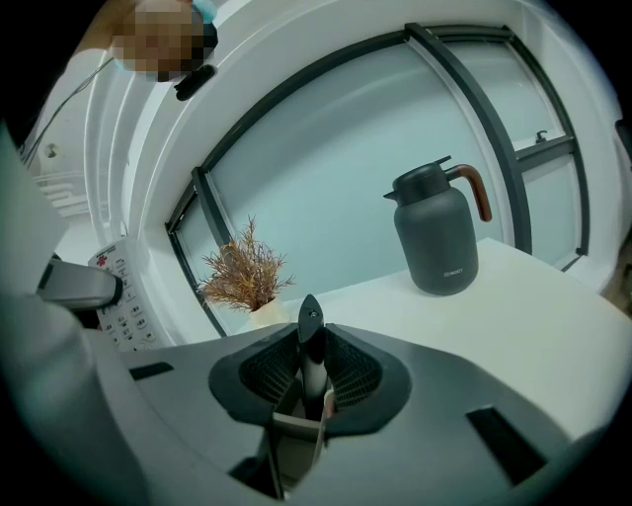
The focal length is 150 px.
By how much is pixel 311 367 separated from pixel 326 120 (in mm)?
901

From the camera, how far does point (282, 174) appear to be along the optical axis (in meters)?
0.763

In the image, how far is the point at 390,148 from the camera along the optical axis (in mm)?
552

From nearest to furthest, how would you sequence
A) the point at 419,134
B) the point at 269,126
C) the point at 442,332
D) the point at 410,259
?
1. the point at 442,332
2. the point at 410,259
3. the point at 419,134
4. the point at 269,126

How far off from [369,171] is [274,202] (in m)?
0.541

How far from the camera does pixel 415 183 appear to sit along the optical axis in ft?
0.638

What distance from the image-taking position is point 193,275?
1.409 m

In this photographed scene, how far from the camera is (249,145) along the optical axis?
2.561ft

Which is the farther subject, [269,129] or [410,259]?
[269,129]

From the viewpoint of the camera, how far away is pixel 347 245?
74.9cm

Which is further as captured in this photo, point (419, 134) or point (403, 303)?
point (419, 134)

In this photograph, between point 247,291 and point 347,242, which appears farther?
point 347,242

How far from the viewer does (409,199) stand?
0.212m

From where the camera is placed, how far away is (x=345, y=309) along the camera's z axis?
328mm

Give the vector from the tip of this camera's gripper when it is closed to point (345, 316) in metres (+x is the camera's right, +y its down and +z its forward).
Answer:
(0.071, 0.089, 0.196)

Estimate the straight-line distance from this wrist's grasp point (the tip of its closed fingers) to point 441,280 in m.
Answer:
0.233

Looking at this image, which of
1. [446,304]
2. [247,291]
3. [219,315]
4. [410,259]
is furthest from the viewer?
[219,315]

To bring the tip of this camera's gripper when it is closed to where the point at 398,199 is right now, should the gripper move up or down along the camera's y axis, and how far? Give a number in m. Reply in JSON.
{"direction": "up", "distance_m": 0.145}

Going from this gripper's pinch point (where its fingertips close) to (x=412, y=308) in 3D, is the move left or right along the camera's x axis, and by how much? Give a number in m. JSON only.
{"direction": "right", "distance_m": 0.180}

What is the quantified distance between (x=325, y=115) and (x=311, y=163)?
269mm

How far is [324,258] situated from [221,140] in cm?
104.2

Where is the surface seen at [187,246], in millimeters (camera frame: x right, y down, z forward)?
(-1396, -48, 1326)

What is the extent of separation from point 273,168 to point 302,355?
90.5 cm

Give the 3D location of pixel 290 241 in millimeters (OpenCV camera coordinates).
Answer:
(-143, -55, 860)

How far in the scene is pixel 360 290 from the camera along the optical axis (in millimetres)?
380

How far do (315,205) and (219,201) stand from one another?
0.754 m

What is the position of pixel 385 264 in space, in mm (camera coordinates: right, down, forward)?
(353, 67, 704)
